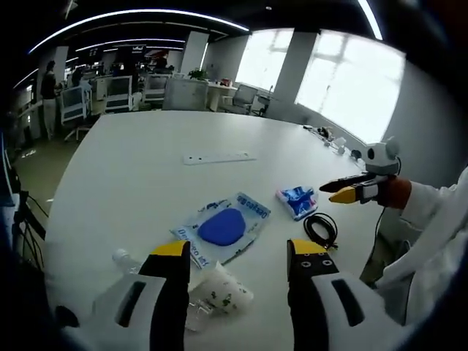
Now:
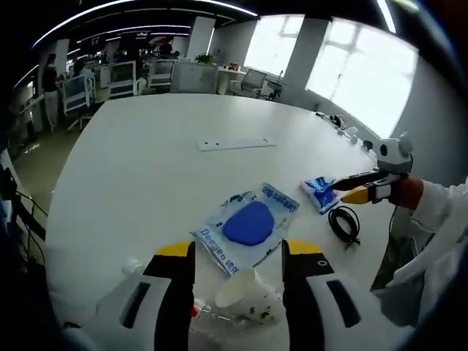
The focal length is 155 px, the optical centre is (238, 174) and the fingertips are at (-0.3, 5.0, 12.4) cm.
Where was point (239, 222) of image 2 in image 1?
[213, 225]
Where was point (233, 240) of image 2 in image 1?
[207, 240]
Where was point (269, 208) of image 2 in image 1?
[242, 214]
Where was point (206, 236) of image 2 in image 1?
[182, 235]
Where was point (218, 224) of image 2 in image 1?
[194, 226]
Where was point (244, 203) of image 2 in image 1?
[219, 210]
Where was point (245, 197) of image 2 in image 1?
[220, 205]
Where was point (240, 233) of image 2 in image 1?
[213, 235]
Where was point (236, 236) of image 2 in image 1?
[210, 237]
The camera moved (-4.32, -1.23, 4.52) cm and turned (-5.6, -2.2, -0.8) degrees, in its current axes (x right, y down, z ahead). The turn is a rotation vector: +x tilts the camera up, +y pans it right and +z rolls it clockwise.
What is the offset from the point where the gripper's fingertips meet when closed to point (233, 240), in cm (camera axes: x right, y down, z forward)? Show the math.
Match in image 1: (207, 240)
Lens distortion: too large to triangulate
Depth ≈ 24.5 cm
Right of the camera ≈ -0.9 cm
Down from the camera ≈ 11.2 cm
Offset = (right, down, depth) - fingertips = (-0.9, 11.2, 24.5) - (-0.3, 5.0, 12.4) = (-0.6, 6.2, 12.1) cm
Between the fingers? no
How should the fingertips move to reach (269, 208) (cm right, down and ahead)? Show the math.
Match in image 1: (242, 214)
Lens distortion: small
Without the rotation = (242, 214) rotated by (5.6, 2.2, 0.8) degrees = (247, 198)
Shift in x = 247 - 269 = -22 px
Pixels from centre = 247 - 238 = 9 px
Depth = (focal length · move right - pixels from centre · move ahead) / shift = (155 · (-4.32) - 9 · 4.52) / (-22) = (-669.6 - 40.68) / (-22) = -710.28 / (-22) = 32.3 cm
Right of the camera ≈ 6.6 cm
Down from the camera ≈ 7.3 cm
Offset = (right, down, depth) - fingertips = (6.6, 7.3, 32.3) - (-0.3, 5.0, 12.4) = (6.9, 2.3, 19.9) cm
Between the fingers? no
